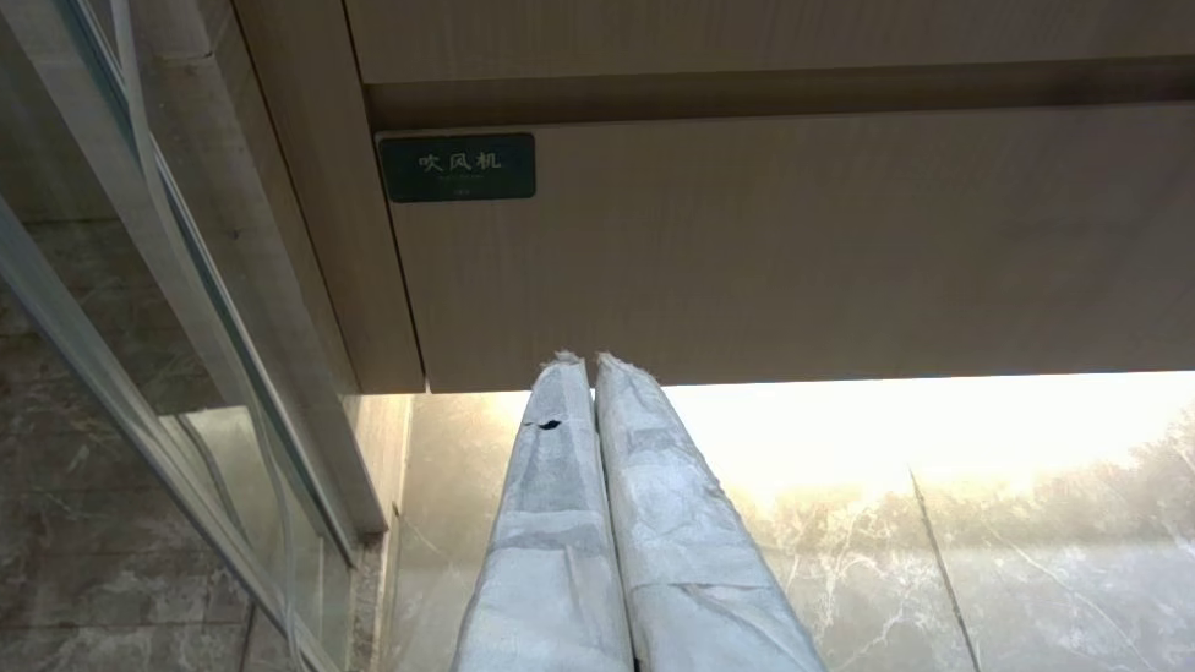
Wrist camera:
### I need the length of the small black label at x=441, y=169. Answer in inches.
Looks like 3.8 in.

